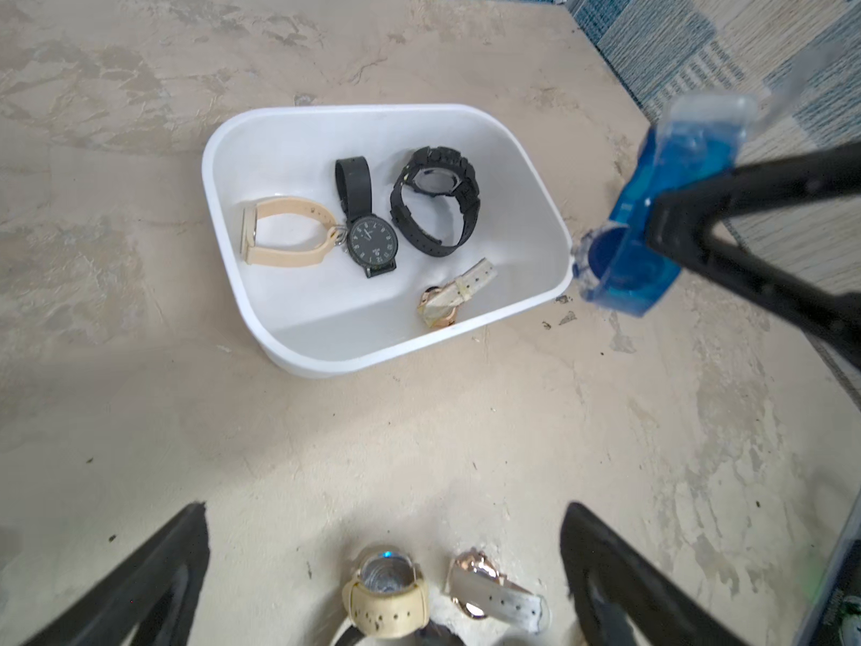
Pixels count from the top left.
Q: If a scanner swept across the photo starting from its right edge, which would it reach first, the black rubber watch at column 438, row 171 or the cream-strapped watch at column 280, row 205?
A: the black rubber watch
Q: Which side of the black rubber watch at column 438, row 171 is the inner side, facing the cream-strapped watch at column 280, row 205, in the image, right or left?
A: left
